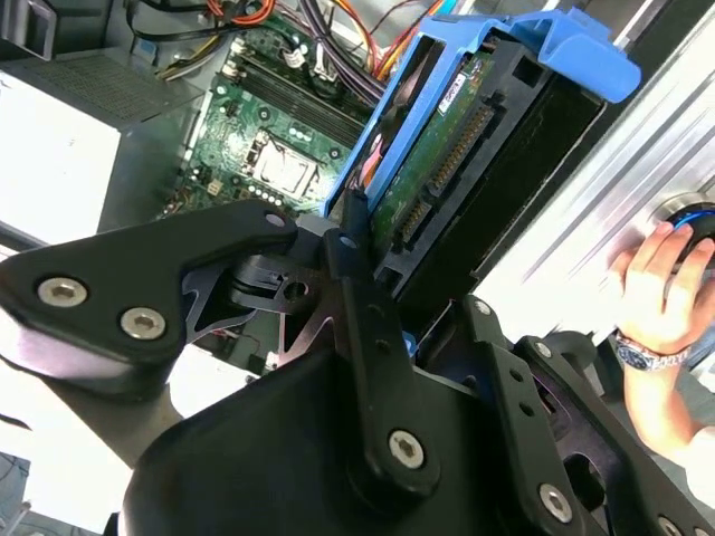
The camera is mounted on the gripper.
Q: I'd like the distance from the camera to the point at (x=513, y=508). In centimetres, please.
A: About 6.7 cm.
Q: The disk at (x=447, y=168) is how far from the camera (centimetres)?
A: I'd say 10.8 cm.
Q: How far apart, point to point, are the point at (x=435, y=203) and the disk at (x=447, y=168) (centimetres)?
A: approx 0.9 cm
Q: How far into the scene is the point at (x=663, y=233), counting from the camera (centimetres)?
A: The depth is 42.6 cm.
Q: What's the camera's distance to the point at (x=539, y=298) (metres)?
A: Somewhere near 0.514 m.
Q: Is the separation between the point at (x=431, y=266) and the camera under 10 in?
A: yes
